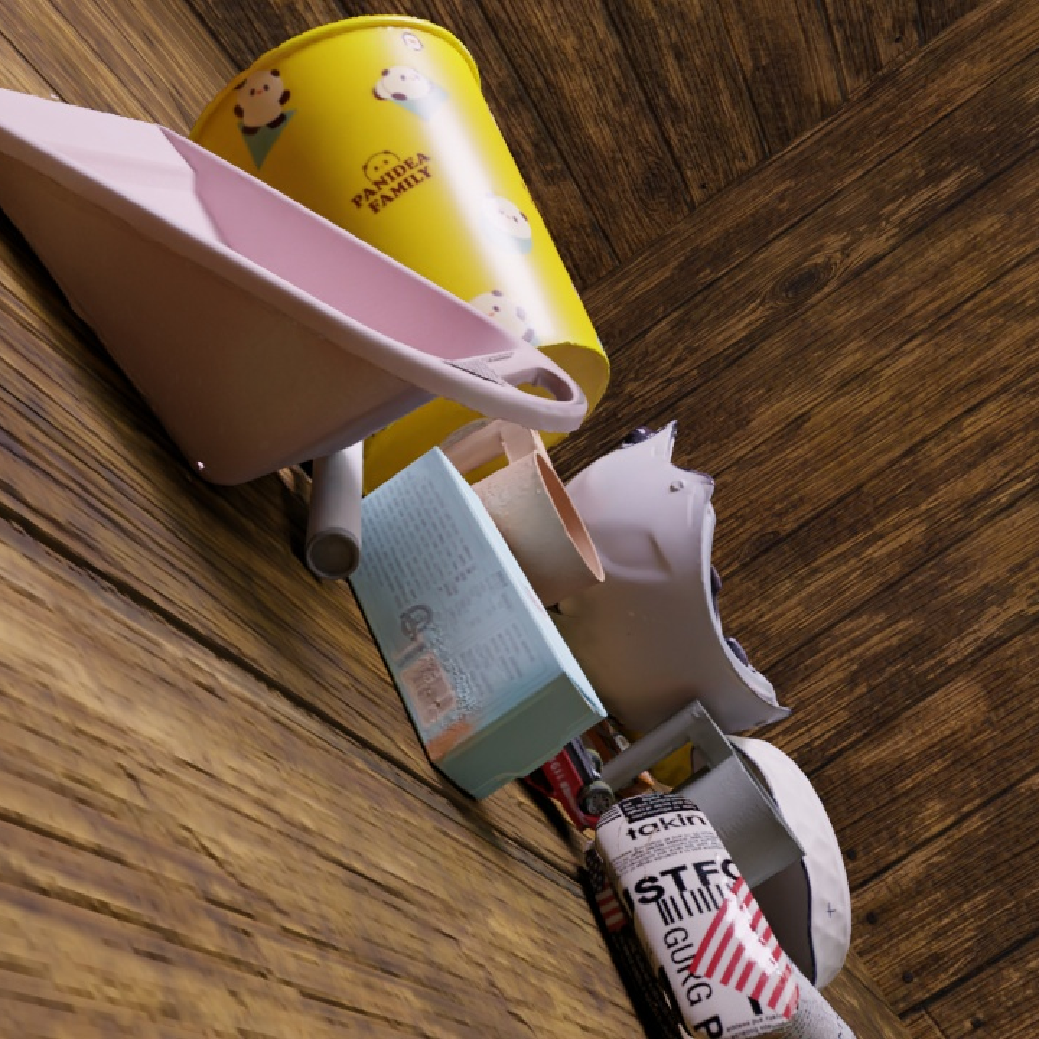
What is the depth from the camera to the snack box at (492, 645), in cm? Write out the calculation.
Edges: (372, 492), (536, 770)
Real size across the line of sight: about 16.0 cm
Apparent size = sqrt((536 - 372)^2 + (770 - 492)^2) = 323 px
Focal length: about 1320 px
Depth = focal length * real size / apparent size = 1320 * 16.0 / 323 = 65.4 cm
